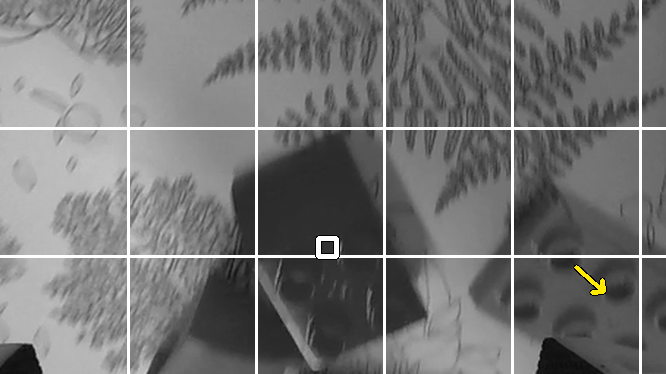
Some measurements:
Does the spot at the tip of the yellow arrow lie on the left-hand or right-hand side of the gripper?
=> Should be right.
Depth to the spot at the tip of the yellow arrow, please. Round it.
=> Its depth is about 0.14 m.
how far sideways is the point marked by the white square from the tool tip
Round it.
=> 0.01 m right, more or less.
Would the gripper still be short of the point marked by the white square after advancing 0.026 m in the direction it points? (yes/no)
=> Yes.
